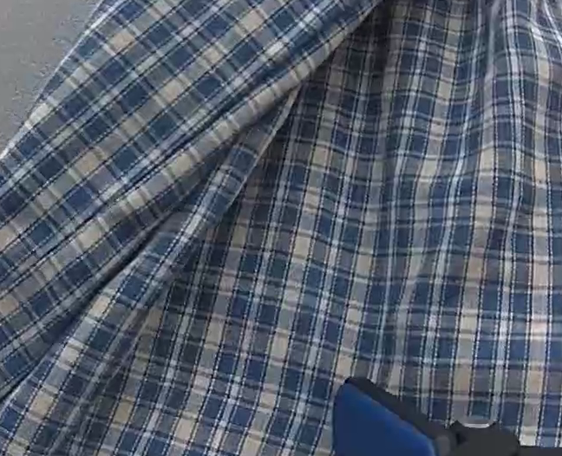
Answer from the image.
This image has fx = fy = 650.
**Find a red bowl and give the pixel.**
Red bowl not visible

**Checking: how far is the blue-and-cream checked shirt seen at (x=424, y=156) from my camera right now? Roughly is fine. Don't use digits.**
Eighteen centimetres

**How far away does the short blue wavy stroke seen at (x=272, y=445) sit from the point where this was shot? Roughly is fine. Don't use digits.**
Short blue wavy stroke not found

